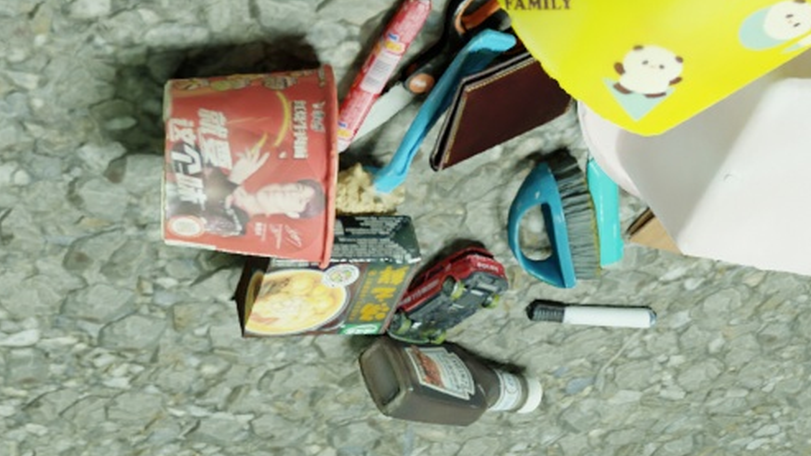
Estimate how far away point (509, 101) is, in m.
1.05
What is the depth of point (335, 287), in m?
1.09
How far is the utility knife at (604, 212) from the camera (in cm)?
124.9
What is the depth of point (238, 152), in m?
0.95
